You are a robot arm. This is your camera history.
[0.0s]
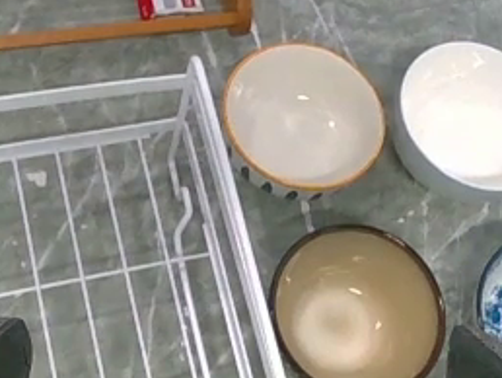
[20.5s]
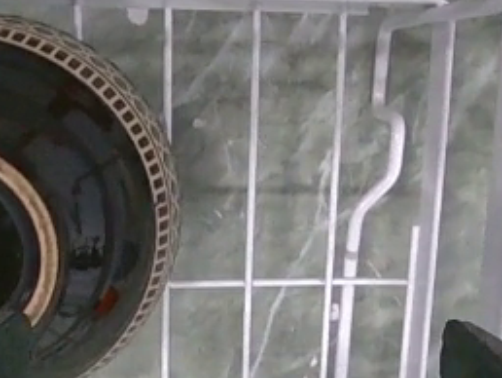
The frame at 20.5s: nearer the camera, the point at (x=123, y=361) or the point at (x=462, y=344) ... the point at (x=462, y=344)
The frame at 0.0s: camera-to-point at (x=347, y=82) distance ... 0.544 metres
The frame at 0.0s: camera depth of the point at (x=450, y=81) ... 0.564 metres
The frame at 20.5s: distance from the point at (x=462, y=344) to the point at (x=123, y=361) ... 0.178 metres
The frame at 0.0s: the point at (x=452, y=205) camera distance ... 0.575 metres
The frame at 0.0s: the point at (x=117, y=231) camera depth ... 0.513 metres
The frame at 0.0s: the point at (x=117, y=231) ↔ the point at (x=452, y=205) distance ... 0.249 metres
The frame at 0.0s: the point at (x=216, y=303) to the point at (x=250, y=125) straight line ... 0.125 metres
